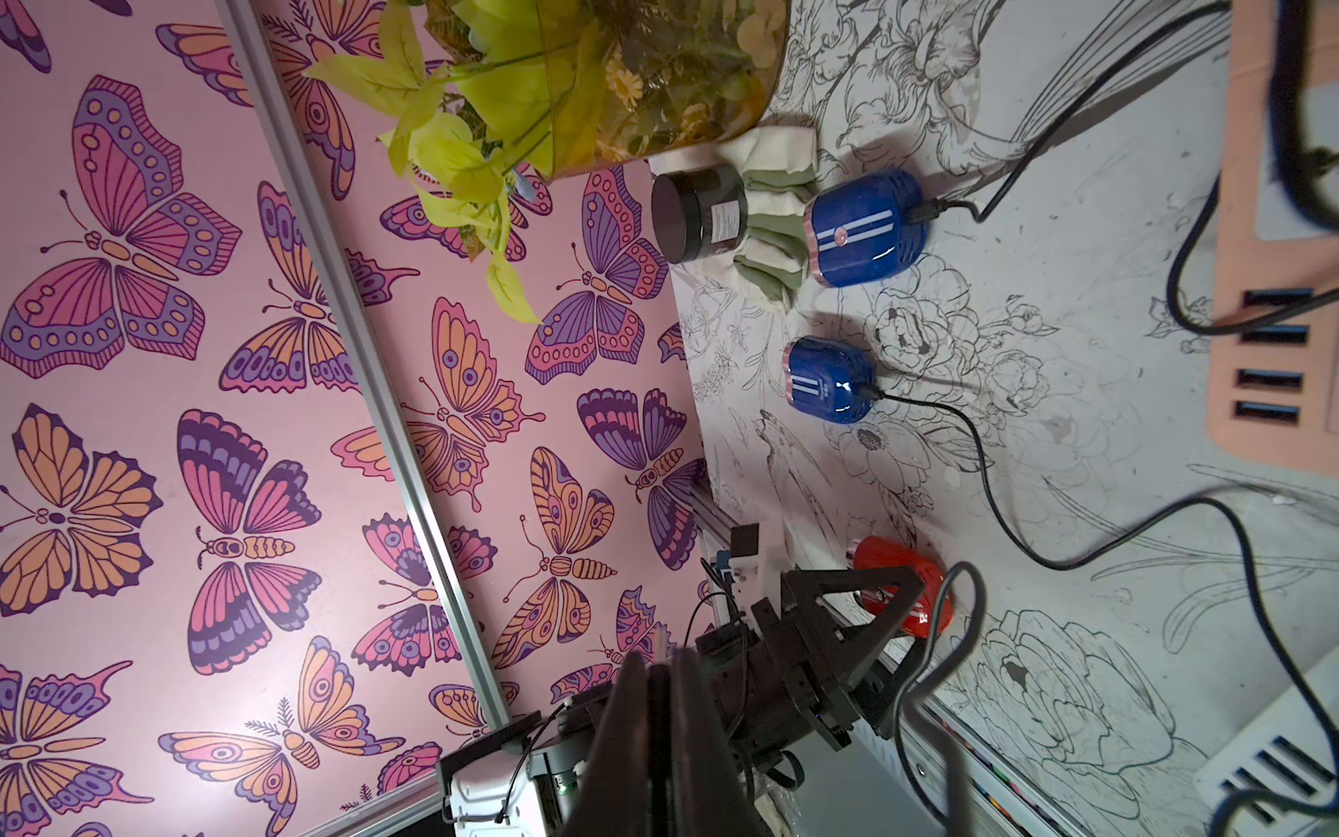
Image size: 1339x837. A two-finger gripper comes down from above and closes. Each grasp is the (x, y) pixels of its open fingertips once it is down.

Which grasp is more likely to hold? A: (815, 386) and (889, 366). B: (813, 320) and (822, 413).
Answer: B

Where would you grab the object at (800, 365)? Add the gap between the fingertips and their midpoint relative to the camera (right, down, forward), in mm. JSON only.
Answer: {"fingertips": [[842, 430], [849, 317]], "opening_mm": 85, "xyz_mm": [135, -22, 338]}

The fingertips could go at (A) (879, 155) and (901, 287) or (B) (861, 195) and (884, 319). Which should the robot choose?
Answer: A

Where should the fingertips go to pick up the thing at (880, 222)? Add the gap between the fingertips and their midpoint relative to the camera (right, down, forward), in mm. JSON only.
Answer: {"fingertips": [[881, 146], [898, 294]], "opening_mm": 76, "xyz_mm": [132, -99, 267]}

